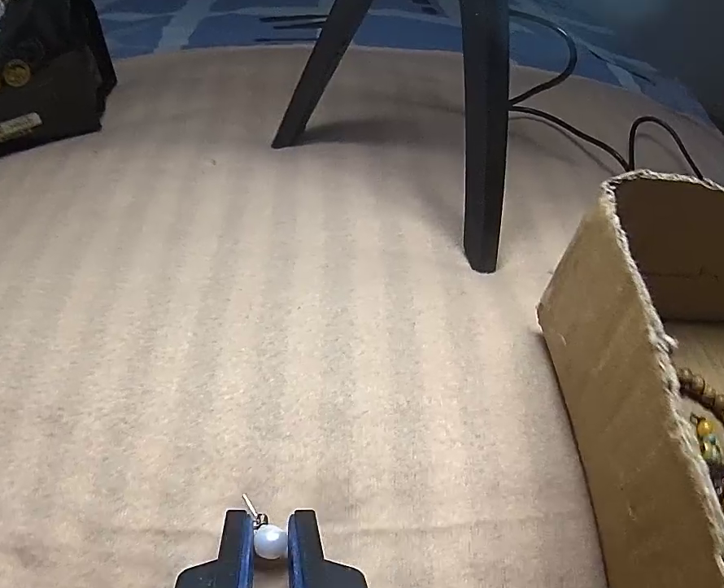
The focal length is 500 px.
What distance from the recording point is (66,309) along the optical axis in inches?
6.41

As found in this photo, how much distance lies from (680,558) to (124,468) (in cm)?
14.4

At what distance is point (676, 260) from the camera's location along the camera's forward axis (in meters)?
0.157

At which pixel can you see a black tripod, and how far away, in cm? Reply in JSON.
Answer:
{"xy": [476, 59], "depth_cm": 17.1}

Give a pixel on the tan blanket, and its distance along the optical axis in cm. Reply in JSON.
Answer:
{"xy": [37, 385], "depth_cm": 14.0}

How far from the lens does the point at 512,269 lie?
195mm

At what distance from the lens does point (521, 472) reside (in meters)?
0.136

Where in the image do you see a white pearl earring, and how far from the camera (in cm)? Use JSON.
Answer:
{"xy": [270, 543], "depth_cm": 11.0}

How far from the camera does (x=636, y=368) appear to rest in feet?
0.328

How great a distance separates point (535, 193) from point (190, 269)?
16.4 centimetres

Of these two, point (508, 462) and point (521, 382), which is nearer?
point (508, 462)

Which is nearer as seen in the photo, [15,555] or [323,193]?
[15,555]

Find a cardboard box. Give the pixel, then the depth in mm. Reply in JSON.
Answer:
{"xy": [638, 376], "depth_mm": 99}

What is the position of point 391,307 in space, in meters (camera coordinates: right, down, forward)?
(0.010, 0.005, 0.174)

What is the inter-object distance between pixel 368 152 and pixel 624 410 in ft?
0.577

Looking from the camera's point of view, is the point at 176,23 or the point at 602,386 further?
the point at 176,23

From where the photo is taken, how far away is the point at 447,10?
0.506 meters

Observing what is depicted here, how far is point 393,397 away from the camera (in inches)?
5.90

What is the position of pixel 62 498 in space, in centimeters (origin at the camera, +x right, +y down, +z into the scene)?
(-8.5, 5.7, 11.6)

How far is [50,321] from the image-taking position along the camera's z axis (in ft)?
0.520

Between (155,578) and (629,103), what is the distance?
16.92 inches
